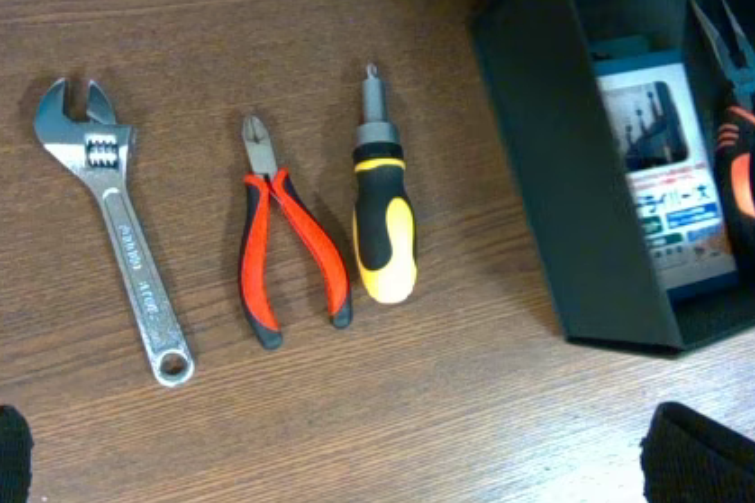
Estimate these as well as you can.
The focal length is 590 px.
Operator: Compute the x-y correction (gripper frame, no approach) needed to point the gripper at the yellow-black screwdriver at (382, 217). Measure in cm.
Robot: 1 centimeter right; 4 centimeters down
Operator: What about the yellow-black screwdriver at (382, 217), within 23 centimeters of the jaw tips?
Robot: yes
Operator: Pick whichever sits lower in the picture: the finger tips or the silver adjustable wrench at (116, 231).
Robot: the finger tips
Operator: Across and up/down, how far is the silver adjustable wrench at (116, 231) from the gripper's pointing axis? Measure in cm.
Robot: 11 centimeters left, 4 centimeters down
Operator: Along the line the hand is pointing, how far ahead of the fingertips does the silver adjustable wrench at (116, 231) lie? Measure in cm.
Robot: about 17 centimeters
